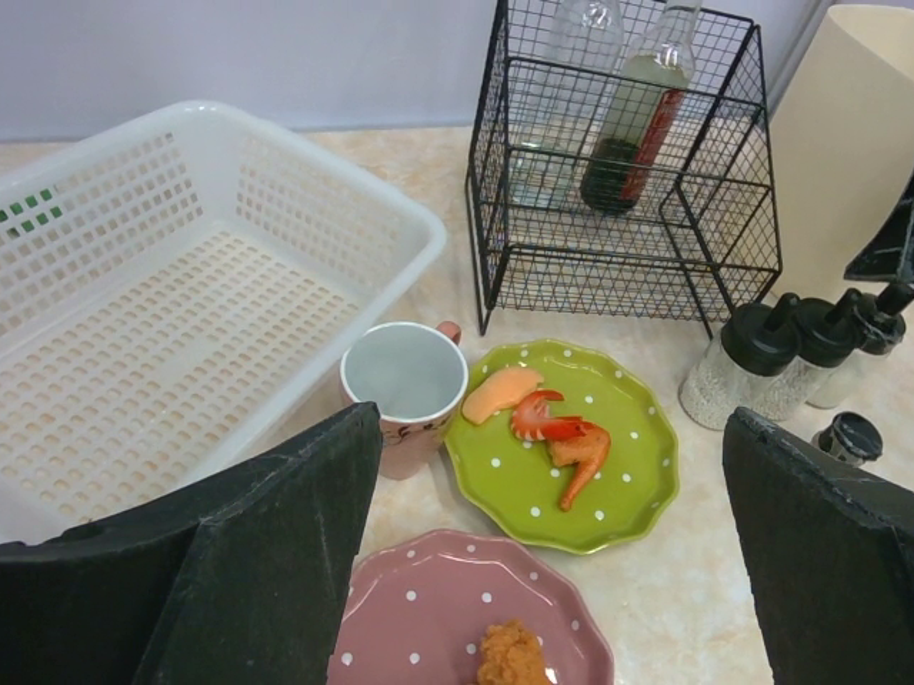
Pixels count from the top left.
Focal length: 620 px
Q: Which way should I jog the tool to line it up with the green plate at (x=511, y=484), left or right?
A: left
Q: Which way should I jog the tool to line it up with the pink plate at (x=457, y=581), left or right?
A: left
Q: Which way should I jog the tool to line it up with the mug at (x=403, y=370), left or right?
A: left
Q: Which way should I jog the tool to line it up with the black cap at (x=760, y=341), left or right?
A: right
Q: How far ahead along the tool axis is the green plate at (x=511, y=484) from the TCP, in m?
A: 0.141
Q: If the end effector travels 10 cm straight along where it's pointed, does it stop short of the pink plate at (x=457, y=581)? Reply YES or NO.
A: NO.
